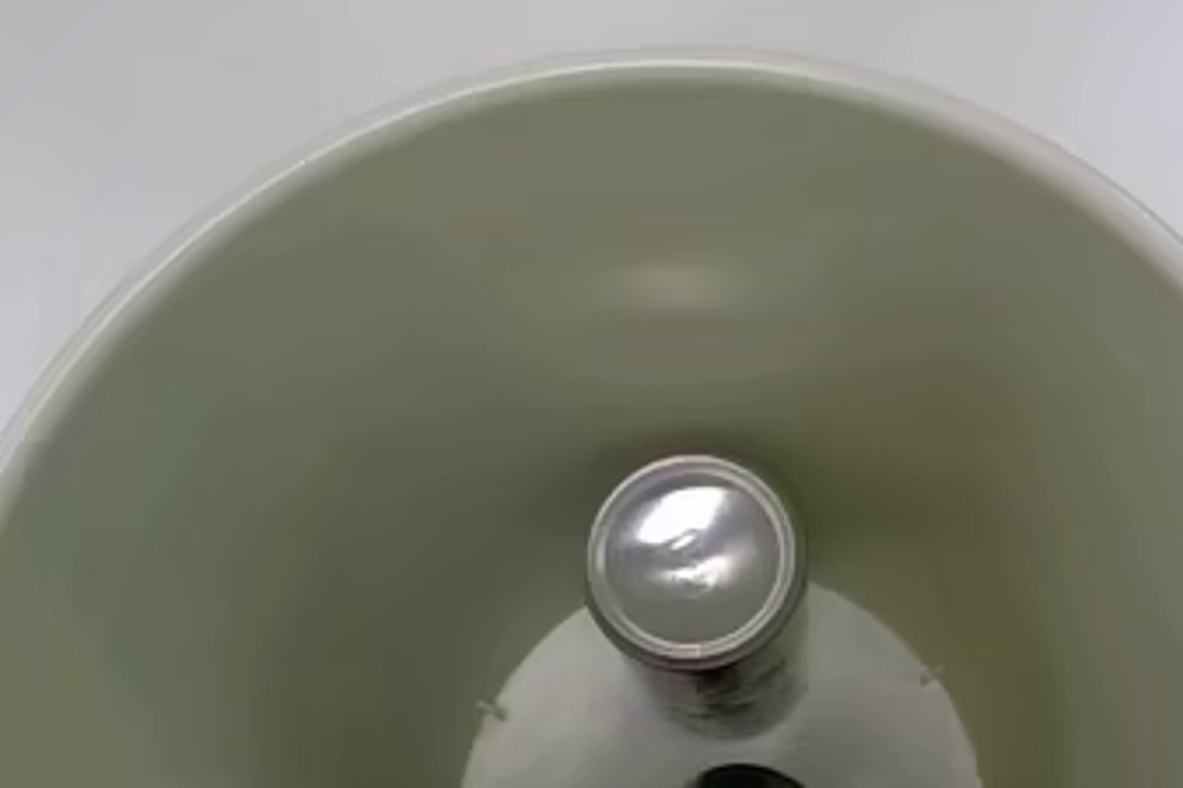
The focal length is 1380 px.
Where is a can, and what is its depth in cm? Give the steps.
Position in the image: (708, 586)
Opposite edges: (589, 595), (803, 595)
Span in the image = 803 − 589 = 214 px
Real span ≈ 4.8 cm
Distance = focal length × real span / span in the image = 1380 × 4.8 / 214 = 31.0 cm
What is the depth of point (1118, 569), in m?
0.26
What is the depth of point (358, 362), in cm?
25.3
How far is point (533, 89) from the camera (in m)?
0.22
